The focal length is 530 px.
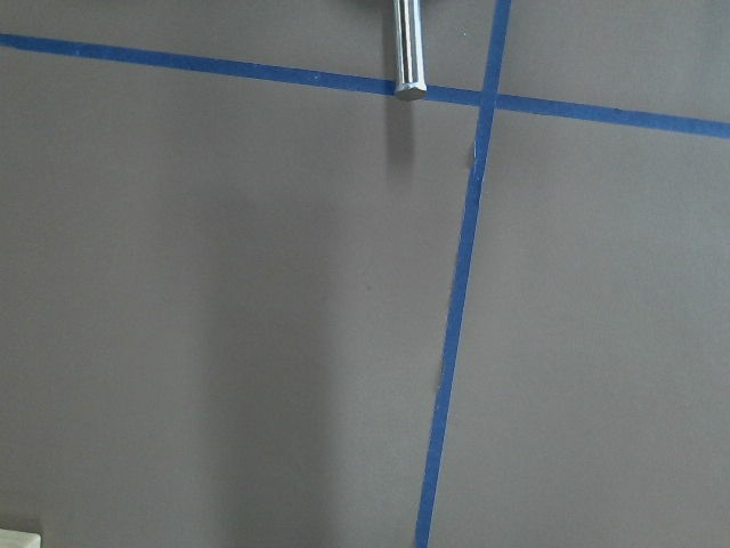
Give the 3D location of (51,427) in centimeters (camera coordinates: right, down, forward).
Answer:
(-23.1, 11.4, 38.7)

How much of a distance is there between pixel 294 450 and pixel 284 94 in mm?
252

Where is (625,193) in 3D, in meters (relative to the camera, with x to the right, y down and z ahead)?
(0.177, -0.054, 0.359)

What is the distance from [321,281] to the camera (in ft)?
1.219

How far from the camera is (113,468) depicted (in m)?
0.386

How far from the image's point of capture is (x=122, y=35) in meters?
0.367

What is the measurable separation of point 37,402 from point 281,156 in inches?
10.00

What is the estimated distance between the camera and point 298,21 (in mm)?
361

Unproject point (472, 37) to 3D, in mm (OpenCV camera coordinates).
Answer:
(72, -159, 357)

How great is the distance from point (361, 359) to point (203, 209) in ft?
0.503

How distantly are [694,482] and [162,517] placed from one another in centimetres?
38.2

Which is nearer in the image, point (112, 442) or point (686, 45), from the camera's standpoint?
point (686, 45)

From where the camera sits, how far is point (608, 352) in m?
0.366

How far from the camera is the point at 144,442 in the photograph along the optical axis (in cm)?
38.4

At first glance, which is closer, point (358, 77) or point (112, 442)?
point (358, 77)

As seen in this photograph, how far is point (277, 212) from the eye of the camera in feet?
1.213

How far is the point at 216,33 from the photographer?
1.193ft

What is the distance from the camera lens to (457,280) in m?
0.367

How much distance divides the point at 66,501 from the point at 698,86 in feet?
1.758

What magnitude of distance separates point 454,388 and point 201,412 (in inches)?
7.19
